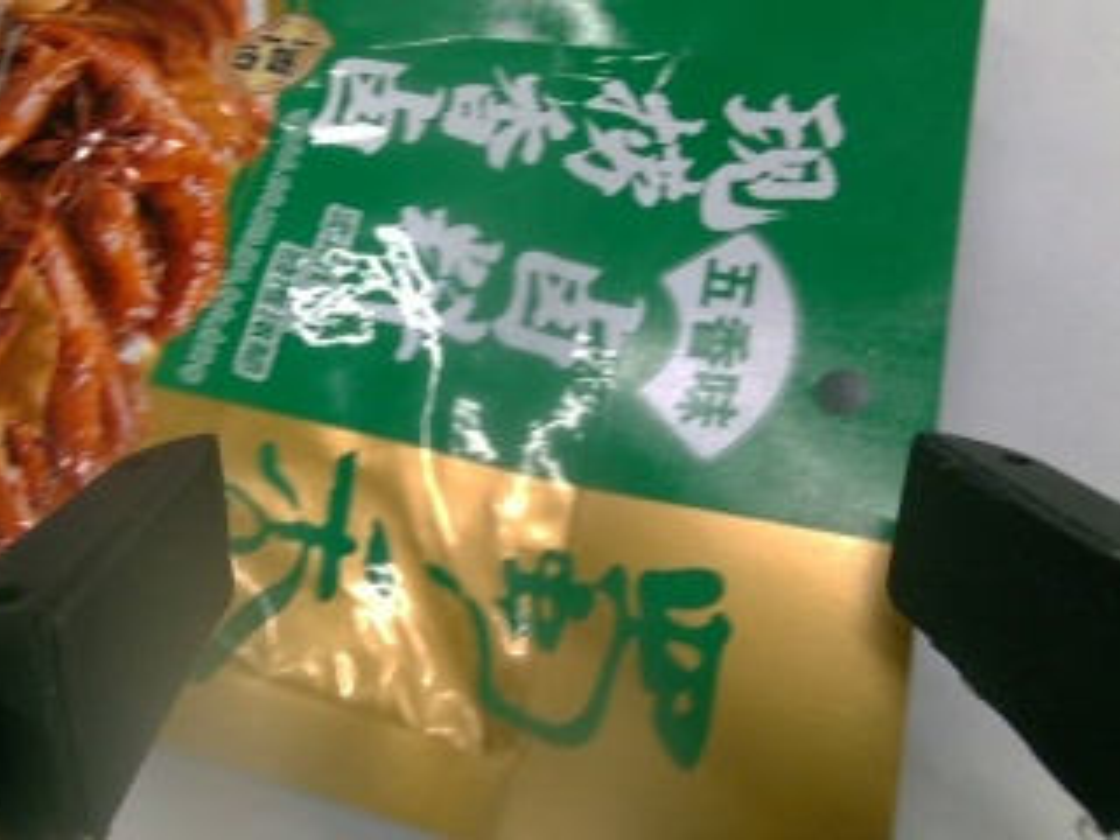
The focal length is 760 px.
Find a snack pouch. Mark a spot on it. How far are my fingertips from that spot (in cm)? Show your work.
Where the fingertips would meet: pixel (548, 478), depth ≈ 11.2 cm
Snack pouch: pixel (554, 365), depth ≈ 13.3 cm
Ahead = object depth - fingertip depth = 13.3 - 11.2 = 2.1 cm
Right of the fingertips ≈ 0.3 cm
Down from the fingertips ≈ -1.8 cm
Total distance = sqrt(ahead^2 + right^2 + down^2) = sqrt(2.1^2 + 0.3^2 + (-1.8)^2) = 2.8 cm
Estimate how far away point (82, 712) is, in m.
0.064
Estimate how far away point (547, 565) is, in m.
0.125
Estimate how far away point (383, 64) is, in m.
0.157
